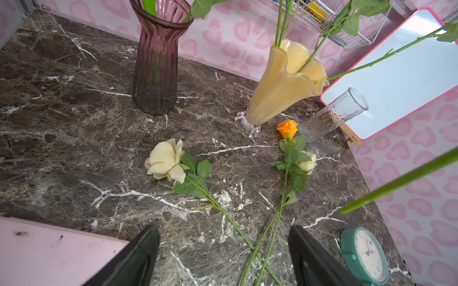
sideways offset the cream rose at <165, 161> vs gripper
In inches, please. Roughly is fine. Leave out the unit. Use signs: + is right. Answer: -4
Would moving the gripper 17 inches in its pointing direction leave it still before the cream rose at <165, 161>? Answer: no
